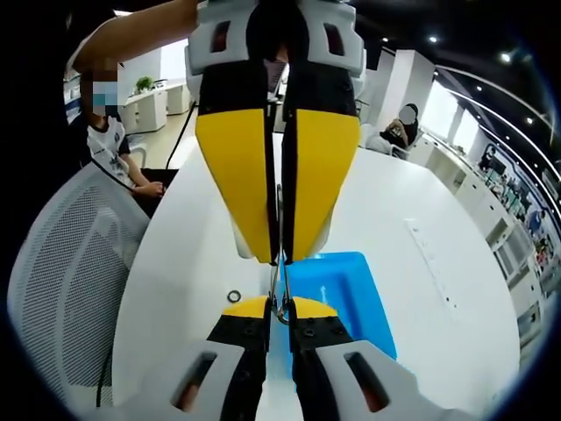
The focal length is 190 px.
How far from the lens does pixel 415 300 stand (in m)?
0.245

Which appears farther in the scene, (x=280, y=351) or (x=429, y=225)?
(x=429, y=225)

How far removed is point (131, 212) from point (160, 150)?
7.408ft

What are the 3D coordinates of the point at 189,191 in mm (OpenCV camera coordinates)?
(-196, -48, 360)

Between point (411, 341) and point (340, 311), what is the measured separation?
0.146 metres

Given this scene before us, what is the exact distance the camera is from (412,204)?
0.471 m

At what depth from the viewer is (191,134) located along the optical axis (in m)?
2.327

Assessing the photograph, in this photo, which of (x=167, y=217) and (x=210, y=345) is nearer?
(x=210, y=345)

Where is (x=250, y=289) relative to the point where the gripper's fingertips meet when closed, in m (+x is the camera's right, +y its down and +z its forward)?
(-0.047, 0.041, 0.110)

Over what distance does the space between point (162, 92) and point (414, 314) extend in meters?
3.762

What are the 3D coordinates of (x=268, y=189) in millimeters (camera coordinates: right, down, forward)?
(-4, -7, 54)

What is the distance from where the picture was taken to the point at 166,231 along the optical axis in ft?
0.903

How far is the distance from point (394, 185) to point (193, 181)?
60.2cm

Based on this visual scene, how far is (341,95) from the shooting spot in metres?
0.049

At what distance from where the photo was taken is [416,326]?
0.207 metres

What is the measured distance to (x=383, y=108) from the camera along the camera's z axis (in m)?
3.205

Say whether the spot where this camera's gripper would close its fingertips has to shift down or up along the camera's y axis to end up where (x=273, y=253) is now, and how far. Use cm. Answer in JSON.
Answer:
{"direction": "up", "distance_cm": 4.9}

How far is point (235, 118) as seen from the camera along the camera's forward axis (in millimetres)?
47

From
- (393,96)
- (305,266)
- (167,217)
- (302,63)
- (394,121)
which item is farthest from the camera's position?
(393,96)

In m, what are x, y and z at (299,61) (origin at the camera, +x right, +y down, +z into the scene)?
(0.006, -0.052, 0.047)

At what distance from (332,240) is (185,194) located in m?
0.308

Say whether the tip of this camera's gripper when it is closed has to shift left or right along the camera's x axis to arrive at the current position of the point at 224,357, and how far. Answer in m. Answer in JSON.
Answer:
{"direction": "left", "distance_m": 0.024}

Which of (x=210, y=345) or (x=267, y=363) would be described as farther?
(x=267, y=363)

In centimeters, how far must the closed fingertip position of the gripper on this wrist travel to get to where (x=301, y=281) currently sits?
13.3

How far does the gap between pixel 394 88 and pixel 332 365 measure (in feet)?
14.909

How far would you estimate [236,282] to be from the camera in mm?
239

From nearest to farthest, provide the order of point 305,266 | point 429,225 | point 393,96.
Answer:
point 305,266
point 429,225
point 393,96
